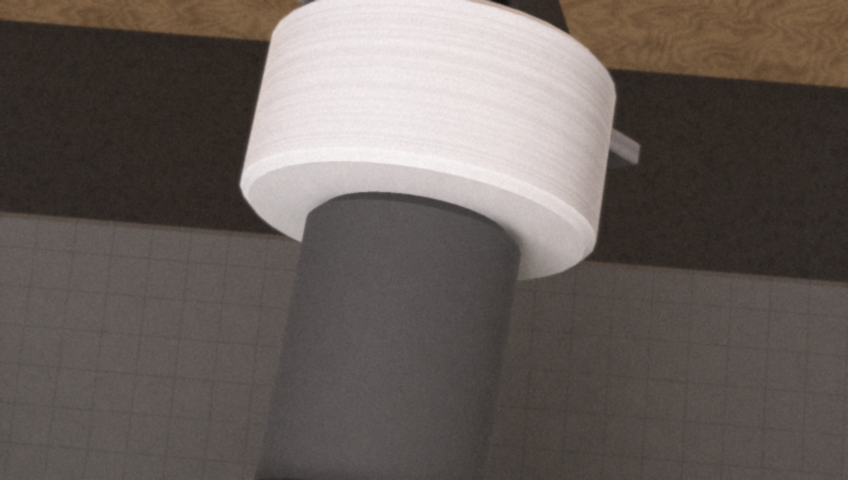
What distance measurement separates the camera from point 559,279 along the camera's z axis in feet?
1.515

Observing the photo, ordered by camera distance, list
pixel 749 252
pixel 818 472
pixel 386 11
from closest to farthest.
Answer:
pixel 386 11 → pixel 818 472 → pixel 749 252

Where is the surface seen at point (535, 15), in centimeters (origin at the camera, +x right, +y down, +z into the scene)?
(2.6, -5.2, 34.9)

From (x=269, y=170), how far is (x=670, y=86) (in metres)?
1.021

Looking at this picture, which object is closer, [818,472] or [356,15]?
[356,15]

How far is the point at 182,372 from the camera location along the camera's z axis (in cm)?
45.8

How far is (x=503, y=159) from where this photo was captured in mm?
303

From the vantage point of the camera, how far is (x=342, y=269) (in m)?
0.311

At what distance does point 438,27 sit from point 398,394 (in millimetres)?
75

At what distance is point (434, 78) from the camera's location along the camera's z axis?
304mm

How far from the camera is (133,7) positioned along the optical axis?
125.2cm

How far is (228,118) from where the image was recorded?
130.1cm

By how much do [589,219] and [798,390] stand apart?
0.163 m

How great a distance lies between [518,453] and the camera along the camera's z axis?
0.453m

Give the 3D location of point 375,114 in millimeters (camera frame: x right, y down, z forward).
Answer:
(-10, -25, 303)

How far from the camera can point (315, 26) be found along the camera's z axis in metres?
0.319

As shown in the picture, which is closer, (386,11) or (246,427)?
(386,11)

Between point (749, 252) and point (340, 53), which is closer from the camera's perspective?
point (340, 53)

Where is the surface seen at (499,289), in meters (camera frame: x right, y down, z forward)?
(0.016, 0.011, 0.319)

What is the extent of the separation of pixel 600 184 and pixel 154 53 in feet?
3.384

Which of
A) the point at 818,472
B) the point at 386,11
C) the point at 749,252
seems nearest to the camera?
the point at 386,11

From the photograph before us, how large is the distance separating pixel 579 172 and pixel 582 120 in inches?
0.45

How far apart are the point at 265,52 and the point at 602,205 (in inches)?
12.67
